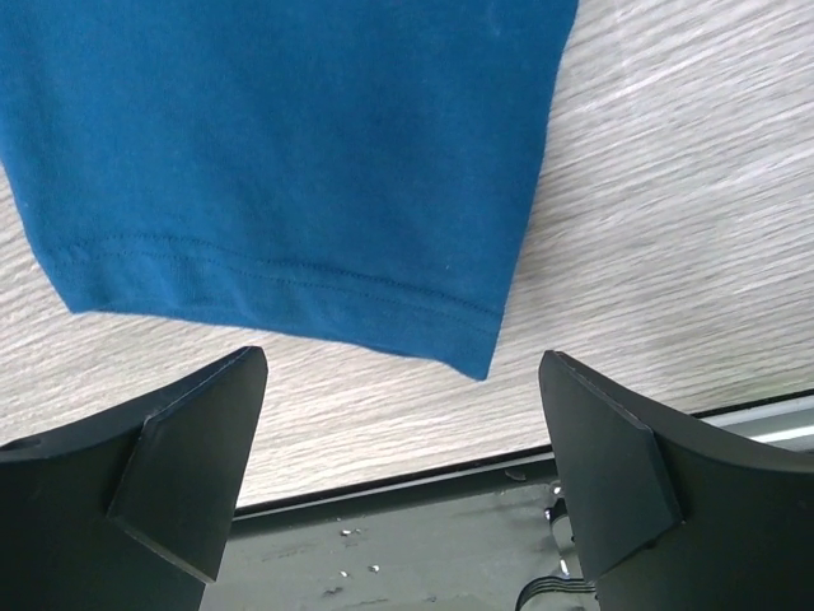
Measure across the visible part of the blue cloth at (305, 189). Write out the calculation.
Physical size: about 16.9 cm
Edges: (13, 189), (533, 189)
Size in the image = 533 - 13 = 520 px
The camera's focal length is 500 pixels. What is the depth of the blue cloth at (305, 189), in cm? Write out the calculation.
Distance from the camera = focal length * physical size / size in the image = 500 * 16.9 / 520 = 16.2 cm
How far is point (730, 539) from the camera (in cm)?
6.2
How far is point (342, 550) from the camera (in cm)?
23.7
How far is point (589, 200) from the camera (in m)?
0.146
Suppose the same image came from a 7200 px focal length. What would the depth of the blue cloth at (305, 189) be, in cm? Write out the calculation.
Distance from the camera = focal length * physical size / size in the image = 7200 * 16.9 / 520 = 234.0 cm
